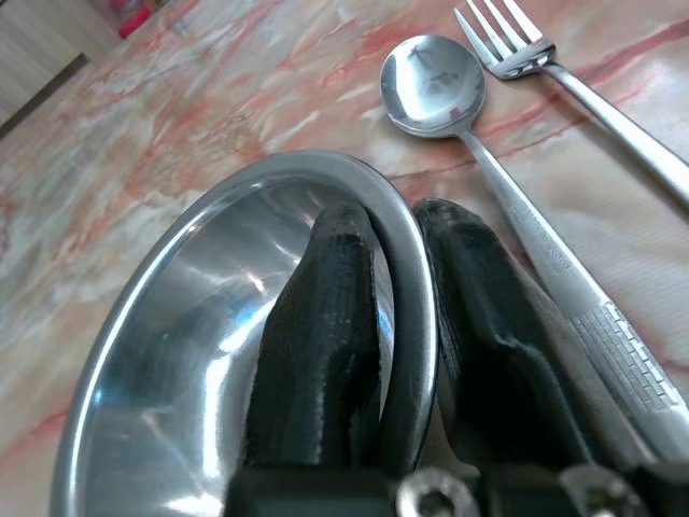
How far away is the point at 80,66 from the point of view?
103.8cm

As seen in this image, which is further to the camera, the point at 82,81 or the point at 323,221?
the point at 82,81

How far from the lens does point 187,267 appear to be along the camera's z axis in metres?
0.151

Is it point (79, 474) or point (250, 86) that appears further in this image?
point (250, 86)

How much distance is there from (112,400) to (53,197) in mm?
376

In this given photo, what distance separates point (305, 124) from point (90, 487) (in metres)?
0.181

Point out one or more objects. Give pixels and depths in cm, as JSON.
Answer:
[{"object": "spoon", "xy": [486, 151], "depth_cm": 14.1}, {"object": "fork", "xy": [581, 85], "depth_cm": 13.8}]

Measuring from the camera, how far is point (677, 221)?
102 mm

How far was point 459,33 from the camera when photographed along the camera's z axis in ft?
0.632

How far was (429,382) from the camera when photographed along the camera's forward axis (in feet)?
0.226

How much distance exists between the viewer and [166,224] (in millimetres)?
257

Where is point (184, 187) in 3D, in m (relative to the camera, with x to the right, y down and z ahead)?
(-0.100, -0.041, 0.271)

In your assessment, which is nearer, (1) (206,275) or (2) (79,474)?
(2) (79,474)

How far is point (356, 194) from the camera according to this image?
0.112m

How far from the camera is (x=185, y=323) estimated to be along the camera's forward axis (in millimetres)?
152

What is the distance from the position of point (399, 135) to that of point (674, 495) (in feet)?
0.497

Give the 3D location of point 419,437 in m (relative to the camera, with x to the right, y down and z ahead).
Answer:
(0.012, 0.028, 0.067)
